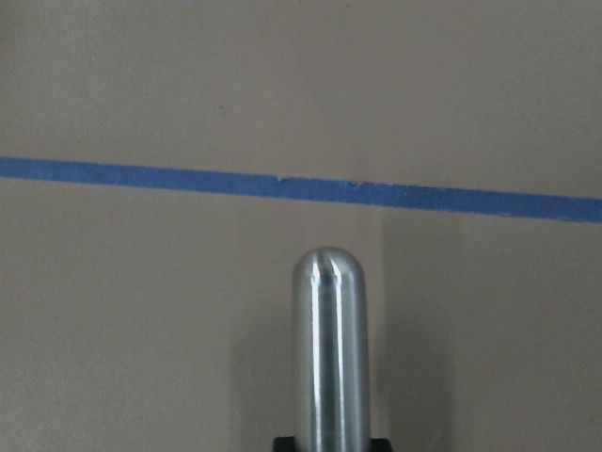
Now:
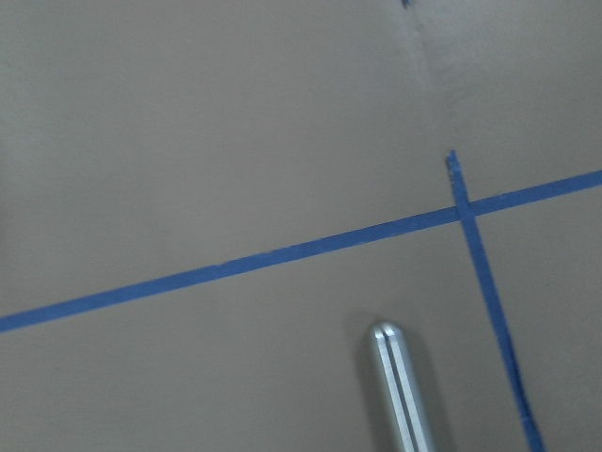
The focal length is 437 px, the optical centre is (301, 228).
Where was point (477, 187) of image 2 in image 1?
out of view
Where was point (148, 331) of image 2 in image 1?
[59, 209]
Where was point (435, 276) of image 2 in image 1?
[520, 301]
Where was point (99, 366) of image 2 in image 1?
out of view
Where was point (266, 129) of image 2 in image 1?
out of view
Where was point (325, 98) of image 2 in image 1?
out of view
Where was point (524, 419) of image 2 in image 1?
out of view
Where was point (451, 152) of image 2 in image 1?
out of view
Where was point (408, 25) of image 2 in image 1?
out of view
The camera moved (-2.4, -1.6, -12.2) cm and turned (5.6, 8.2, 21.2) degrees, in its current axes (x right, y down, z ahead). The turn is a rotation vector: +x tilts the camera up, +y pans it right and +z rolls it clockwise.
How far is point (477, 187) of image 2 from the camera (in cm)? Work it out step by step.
Match in image 1: out of view, so can't triangulate
Depth by eye ~ 31.3 cm
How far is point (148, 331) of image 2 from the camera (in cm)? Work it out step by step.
Match in image 1: (59, 209)
Lens distortion: small
Corrected for the turn = (59, 209) rotated by (-5.6, -8.2, -21.2) degrees = (-13, 362)
Disparity in x = -13 - 148 = -161 px
Pixels from centre = -13 - 301 = -314 px
Depth = (focal length * move right - pixels from centre * move ahead) / disparity = (437 * (-2.4) - (-314) * (-12.2)) / (-161) = (-1048.8 - 3830.8) / (-161) = -4879.6 / (-161) = 30.3 cm
